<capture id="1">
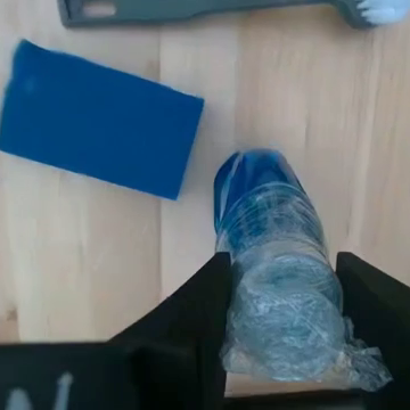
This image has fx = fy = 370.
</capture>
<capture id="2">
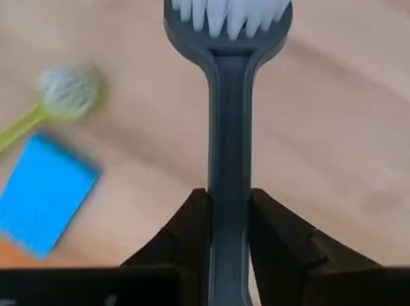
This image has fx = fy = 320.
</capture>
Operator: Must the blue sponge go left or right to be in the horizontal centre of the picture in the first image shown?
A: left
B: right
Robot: B
